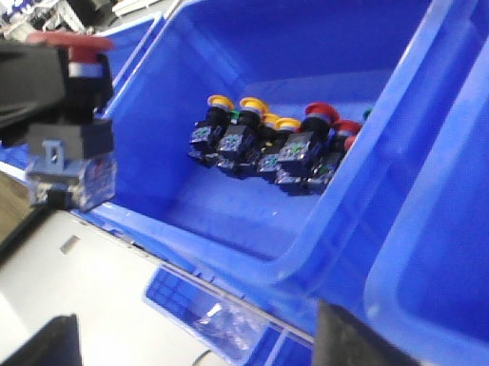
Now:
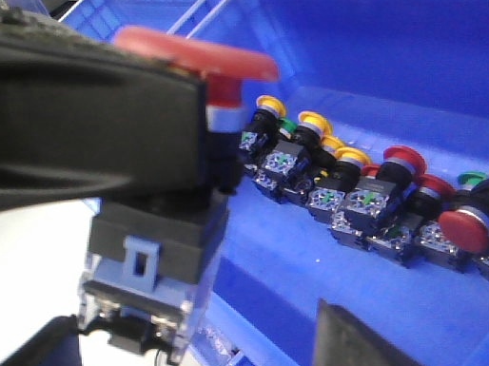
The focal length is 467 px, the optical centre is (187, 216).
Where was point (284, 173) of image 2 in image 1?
[235, 150]
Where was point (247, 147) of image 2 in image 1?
[205, 139]
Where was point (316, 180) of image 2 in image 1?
[262, 150]
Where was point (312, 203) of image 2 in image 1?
[262, 169]
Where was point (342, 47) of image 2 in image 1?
[265, 42]
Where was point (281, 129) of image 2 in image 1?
[232, 120]
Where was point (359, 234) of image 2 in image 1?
[298, 180]
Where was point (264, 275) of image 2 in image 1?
[236, 236]
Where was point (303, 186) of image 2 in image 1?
[253, 158]
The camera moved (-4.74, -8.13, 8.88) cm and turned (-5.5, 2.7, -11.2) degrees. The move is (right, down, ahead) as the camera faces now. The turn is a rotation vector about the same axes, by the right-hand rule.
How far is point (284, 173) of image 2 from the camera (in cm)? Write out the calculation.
Same point in image 1: (235, 150)
Lens distortion: small
Corrected for the turn = (235, 150) rotated by (5.5, -2.7, 11.2) degrees = (230, 113)
Parallax in y = 113 − 173 = -60 px
Pixels from centre = 113 − 216 = -103 px
Depth = (focal length × move down − pixels from centre × move ahead) / parallax = (467 × (-8.13) − (-103) × 8.88) / (-60) = (-3796.71 − (-914.64)) / (-60) = -2882.07 / (-60) = 48.0 cm
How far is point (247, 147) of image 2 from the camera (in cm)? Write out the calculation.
Same point in image 1: (205, 139)
Lens distortion: small
Corrected for the turn = (205, 139) rotated by (5.5, -2.7, 11.2) degrees = (203, 95)
Parallax in y = 95 − 147 = -52 px
Pixels from centre = 95 − 216 = -121 px
Depth = (focal length × move down − pixels from centre × move ahead) / parallax = (467 × (-8.13) − (-121) × 8.88) / (-52) = (-3796.71 − (-1074.48)) / (-52) = -2722.23 / (-52) = 52.4 cm
